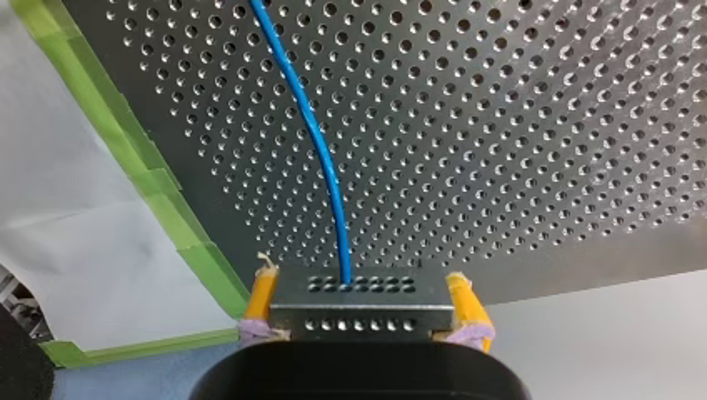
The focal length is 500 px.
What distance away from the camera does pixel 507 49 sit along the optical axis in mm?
342

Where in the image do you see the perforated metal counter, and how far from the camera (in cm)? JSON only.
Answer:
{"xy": [517, 125], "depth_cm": 37.7}

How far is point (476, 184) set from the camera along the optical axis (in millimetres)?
414

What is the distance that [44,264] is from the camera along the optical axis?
57.0cm

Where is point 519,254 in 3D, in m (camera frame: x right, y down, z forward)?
(0.149, 0.036, 0.457)

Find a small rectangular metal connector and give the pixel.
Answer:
(359,309)

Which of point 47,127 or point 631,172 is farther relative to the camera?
point 47,127

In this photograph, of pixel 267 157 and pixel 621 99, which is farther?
pixel 267 157

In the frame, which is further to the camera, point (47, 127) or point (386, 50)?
point (47, 127)

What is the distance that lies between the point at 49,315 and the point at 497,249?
54.8 centimetres

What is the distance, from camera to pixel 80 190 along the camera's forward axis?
0.47 meters

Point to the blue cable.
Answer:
(322, 157)

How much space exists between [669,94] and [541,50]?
0.317ft

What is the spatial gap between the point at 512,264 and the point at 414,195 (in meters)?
0.12

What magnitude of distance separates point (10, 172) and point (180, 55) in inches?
9.44

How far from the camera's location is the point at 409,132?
0.39m

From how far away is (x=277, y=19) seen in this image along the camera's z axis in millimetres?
346

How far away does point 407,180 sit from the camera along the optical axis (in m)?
0.42

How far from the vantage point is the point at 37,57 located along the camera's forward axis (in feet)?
1.27

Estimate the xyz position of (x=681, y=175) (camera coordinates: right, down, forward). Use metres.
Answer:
(0.251, -0.029, 0.388)
